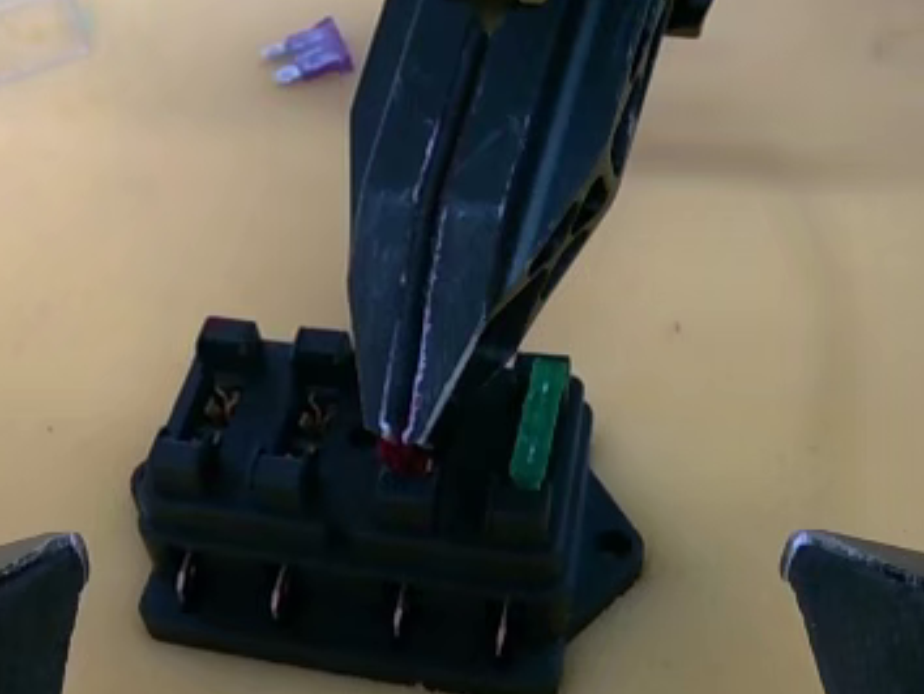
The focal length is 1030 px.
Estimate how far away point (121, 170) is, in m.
0.244
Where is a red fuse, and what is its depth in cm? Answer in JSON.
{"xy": [405, 457], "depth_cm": 14.1}
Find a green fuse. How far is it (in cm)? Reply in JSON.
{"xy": [541, 421], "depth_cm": 14.0}
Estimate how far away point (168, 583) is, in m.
0.167
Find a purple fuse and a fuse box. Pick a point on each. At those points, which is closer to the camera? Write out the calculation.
Purple fuse: at (309, 53), depth ≈ 25.6 cm
Fuse box: at (379, 546), depth ≈ 14.6 cm
Comparison: 14.6 < 25.6
Answer: fuse box
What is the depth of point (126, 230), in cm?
23.1
